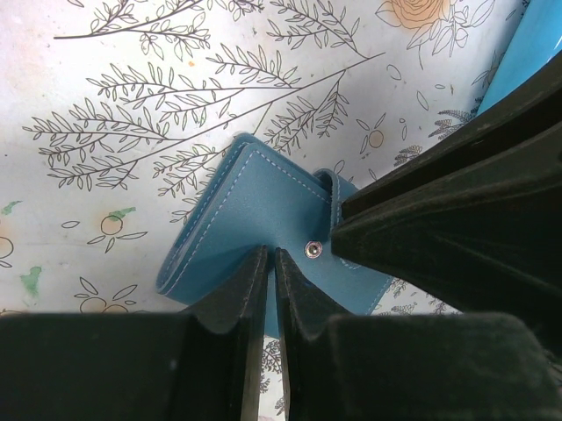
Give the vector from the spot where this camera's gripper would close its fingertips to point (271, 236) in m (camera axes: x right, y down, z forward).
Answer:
(0.001, -0.008, 0.000)

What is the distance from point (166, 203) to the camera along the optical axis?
14.5cm

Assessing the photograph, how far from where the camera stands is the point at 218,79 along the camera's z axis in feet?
0.460

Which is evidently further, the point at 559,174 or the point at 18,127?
the point at 18,127

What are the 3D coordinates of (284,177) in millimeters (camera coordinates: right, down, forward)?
(4, -15, 147)

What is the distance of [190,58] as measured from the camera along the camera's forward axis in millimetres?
134

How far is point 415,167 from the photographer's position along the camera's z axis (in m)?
0.114

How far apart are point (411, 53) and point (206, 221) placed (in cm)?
13.3

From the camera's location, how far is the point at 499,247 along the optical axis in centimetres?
9.1

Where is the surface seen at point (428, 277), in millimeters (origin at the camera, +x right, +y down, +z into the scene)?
(51, 21, 113)

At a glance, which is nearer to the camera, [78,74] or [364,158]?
[78,74]

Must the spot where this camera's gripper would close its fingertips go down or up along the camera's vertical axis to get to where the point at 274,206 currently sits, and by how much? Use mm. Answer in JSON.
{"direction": "up", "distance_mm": 21}

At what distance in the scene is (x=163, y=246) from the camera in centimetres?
14.9

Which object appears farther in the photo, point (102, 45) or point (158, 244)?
point (158, 244)

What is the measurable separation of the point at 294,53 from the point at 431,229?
97 millimetres

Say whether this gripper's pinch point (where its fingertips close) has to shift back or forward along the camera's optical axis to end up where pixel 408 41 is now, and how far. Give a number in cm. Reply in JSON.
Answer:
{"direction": "forward", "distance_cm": 2.1}

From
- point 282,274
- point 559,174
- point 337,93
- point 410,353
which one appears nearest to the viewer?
point 410,353

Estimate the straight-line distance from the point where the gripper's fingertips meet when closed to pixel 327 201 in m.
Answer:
0.035

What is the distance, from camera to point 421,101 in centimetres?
18.3

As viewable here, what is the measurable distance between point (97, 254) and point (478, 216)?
13.6 cm

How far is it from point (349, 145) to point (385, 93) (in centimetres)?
3.2

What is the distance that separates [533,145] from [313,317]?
64 millimetres

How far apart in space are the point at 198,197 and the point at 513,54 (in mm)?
183

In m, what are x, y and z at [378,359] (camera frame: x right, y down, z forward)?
(0.010, 0.014, 0.034)

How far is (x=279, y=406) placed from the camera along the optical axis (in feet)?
0.658

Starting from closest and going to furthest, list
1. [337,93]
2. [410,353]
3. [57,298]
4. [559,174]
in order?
[410,353] < [559,174] < [57,298] < [337,93]

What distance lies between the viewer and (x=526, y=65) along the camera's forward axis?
0.177 metres
